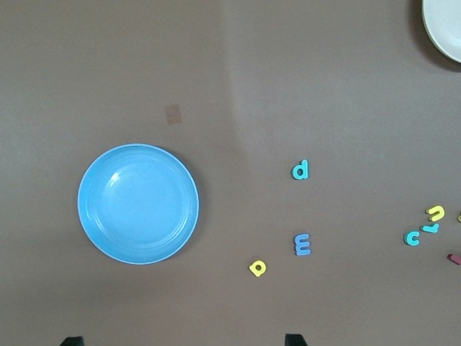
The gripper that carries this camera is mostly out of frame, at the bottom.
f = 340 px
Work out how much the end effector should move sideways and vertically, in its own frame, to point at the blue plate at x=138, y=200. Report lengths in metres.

You'd move 0.11 m to the left and 0.05 m up.

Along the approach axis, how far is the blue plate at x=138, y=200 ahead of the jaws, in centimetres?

I'd say 41 cm.

